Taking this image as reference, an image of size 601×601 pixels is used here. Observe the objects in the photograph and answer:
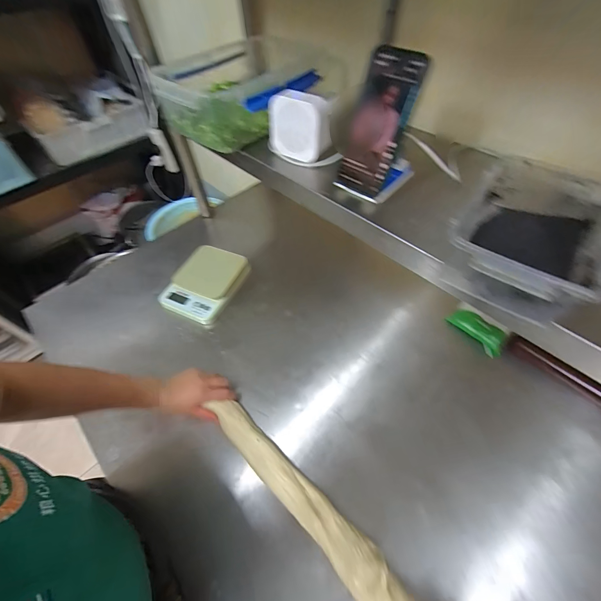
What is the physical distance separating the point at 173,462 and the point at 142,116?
5.133ft

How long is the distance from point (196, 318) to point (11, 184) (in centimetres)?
113.6

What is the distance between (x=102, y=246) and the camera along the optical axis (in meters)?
1.96

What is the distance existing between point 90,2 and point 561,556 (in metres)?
2.16

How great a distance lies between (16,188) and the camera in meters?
1.15

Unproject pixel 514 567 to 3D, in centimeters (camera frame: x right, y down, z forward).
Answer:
(33.5, 41.8, 45.6)

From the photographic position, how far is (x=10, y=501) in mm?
193

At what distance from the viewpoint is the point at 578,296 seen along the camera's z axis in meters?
0.25

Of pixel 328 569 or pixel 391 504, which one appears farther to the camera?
pixel 391 504

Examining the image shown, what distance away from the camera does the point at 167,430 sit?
1.726ft

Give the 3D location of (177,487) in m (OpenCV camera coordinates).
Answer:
(-0.201, 0.304, 0.475)

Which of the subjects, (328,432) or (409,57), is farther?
(328,432)

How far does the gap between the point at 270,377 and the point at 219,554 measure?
27.8 cm

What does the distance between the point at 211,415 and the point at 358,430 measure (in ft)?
0.87

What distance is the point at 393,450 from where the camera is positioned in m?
0.51

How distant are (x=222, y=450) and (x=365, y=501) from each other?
0.818ft

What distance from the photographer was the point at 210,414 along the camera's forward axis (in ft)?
1.72

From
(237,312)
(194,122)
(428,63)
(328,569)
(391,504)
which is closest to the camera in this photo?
(428,63)

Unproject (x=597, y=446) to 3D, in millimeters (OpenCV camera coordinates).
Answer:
(525, 259, 515)

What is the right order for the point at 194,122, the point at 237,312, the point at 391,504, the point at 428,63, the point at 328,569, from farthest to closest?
the point at 237,312 → the point at 194,122 → the point at 391,504 → the point at 328,569 → the point at 428,63

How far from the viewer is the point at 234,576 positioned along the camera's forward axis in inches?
16.33

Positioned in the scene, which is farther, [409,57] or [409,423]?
[409,423]

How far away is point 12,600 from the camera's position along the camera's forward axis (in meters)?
0.17
